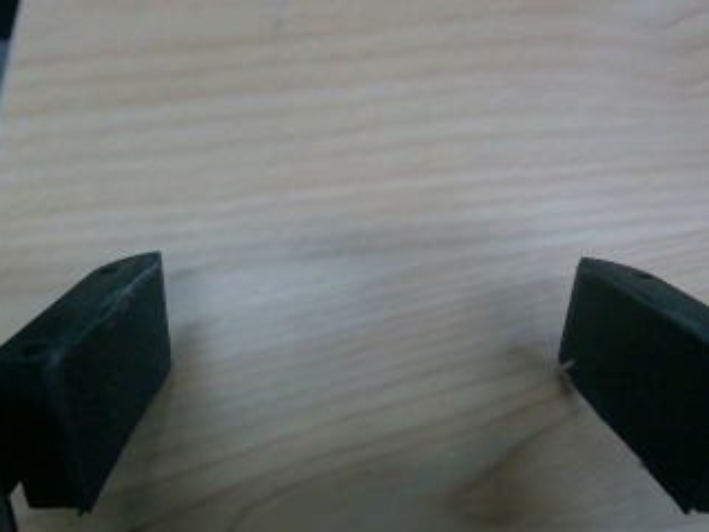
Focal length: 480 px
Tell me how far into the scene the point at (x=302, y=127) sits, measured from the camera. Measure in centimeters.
13.3 cm
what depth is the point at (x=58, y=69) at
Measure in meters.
0.138 m
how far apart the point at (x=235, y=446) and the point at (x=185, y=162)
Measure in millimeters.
74 mm
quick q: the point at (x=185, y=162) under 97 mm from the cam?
nope
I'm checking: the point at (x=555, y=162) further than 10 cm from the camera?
yep
